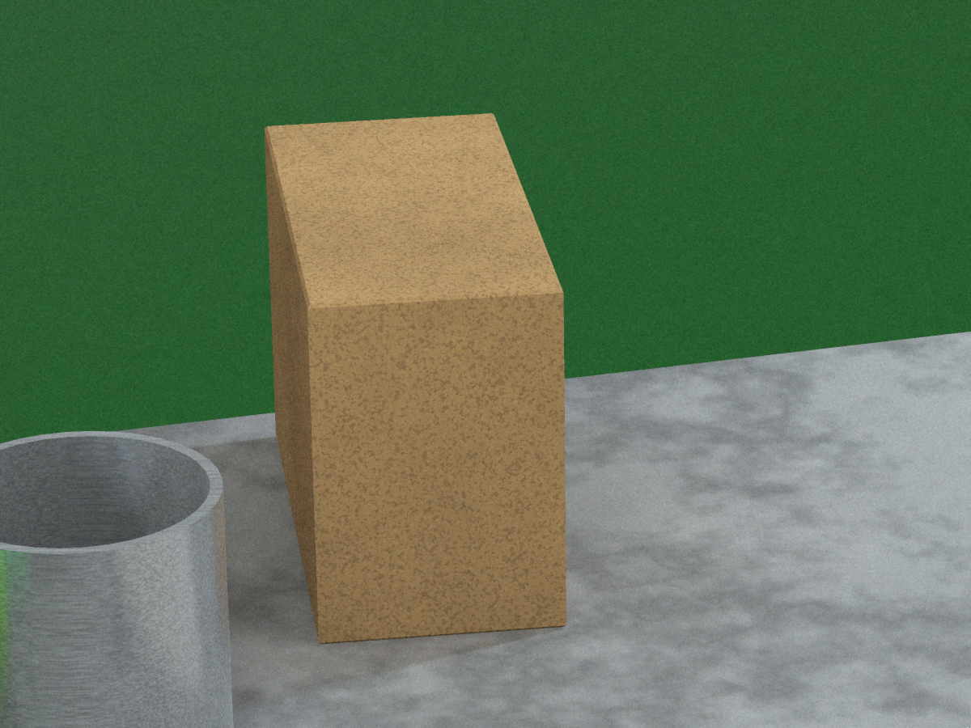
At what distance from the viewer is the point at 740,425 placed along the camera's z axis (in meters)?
1.198

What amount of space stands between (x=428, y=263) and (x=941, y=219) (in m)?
2.133

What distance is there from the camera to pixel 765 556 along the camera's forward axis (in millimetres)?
1119

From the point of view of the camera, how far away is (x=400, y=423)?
1.053m

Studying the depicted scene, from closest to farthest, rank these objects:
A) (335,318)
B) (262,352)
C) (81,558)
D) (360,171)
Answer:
(81,558)
(335,318)
(360,171)
(262,352)

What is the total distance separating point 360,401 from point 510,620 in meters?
0.073

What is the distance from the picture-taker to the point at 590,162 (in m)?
3.289

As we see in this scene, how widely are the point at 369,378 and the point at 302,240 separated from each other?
0.050 m

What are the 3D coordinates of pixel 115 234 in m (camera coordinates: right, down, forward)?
(-0.277, -0.096, 3.161)

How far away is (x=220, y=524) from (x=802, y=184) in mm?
2286

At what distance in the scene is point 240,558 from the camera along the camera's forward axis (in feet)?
3.682

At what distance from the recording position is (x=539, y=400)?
1.056 metres

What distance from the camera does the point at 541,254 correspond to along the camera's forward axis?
1.067m

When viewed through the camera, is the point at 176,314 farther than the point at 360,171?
Yes

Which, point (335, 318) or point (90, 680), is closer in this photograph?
point (90, 680)

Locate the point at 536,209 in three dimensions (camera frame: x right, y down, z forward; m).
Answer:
(0.039, -0.117, 3.198)

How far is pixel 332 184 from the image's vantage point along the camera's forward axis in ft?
3.662
